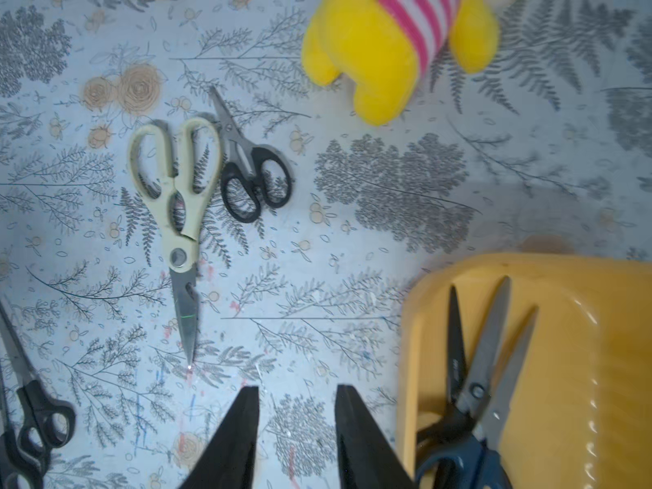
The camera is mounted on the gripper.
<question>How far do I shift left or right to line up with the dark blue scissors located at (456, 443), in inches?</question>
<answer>The lateral shift required before the jaws line up with the dark blue scissors located at (456, 443) is 4.1 inches right.</answer>
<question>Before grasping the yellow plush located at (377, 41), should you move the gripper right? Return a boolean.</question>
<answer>True</answer>
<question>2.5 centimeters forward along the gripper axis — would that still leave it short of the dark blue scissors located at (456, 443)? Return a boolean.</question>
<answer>True</answer>
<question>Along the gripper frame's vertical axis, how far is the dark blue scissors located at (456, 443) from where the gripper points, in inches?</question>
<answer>The TCP, moving up or down in the gripper's own frame to center on the dark blue scissors located at (456, 443), needs to go 4.0 inches down.</answer>
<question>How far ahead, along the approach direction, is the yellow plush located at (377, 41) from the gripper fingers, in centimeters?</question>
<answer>Moving straight along its axis, the tool tip reaches the level of the yellow plush located at (377, 41) after 12.8 centimeters.</answer>
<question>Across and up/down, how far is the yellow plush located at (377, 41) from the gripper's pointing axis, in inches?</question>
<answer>To line the gripper up with the yellow plush located at (377, 41) in its own frame, it should move 1.8 inches right and 4.5 inches up.</answer>
